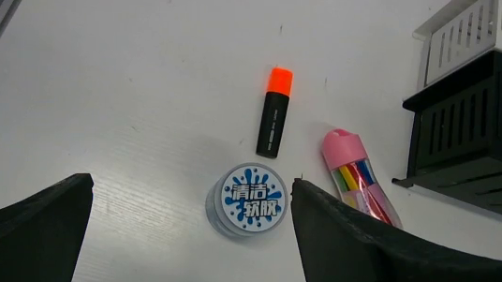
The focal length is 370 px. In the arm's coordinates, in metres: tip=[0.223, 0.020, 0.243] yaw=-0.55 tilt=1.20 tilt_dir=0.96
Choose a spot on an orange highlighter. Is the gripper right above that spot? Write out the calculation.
Orange highlighter: at (280, 81)
Going straight down, the gripper lands at: (160, 231)
Gap right in the picture ≈ 0.127 m
Gap up in the picture ≈ 0.166 m
Picture right, in the arm's axes = (cos(yaw), sin(yaw)) = (cos(-0.55), sin(-0.55)) = (0.853, -0.523)
Picture up, in the arm's axes = (-sin(yaw), cos(yaw)) = (0.523, 0.853)
Move = gap right * picture right + gap up * picture up = 0.127 * (0.853, -0.523) + 0.166 * (0.523, 0.853) = (0.195, 0.075) m
Goal = tip + move = (0.223, 0.020) + (0.195, 0.075) = (0.418, 0.095) m
Length of the move = sqrt(0.195^2 + 0.075^2) = 0.209 m
Lined up (within 0.02 m)? 0.209 >= 0.02, so no
